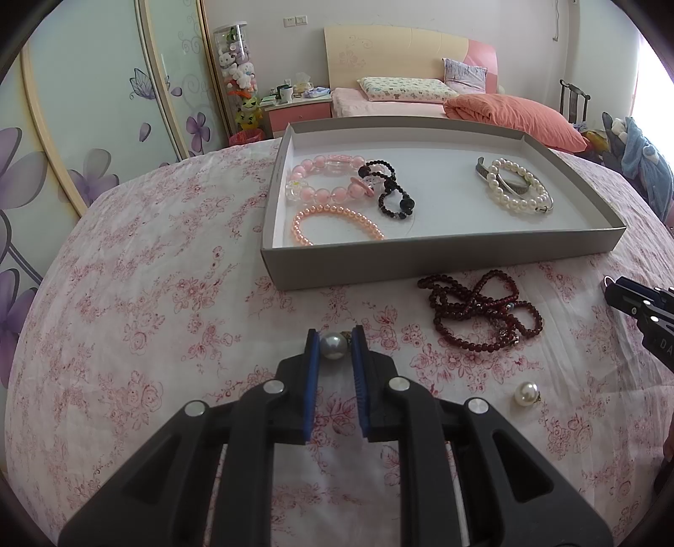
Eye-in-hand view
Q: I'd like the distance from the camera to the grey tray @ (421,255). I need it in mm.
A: 131 mm.
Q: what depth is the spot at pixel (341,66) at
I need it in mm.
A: 1471 mm.
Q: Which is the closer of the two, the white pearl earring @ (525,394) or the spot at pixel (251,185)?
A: The white pearl earring @ (525,394).
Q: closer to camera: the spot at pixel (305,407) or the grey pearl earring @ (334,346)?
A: The spot at pixel (305,407).
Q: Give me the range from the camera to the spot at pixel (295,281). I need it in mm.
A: 142 mm.
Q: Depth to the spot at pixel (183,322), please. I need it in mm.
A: 140 mm.
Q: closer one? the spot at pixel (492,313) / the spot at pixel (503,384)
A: The spot at pixel (503,384).
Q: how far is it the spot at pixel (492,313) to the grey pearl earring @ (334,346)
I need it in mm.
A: 91 mm.
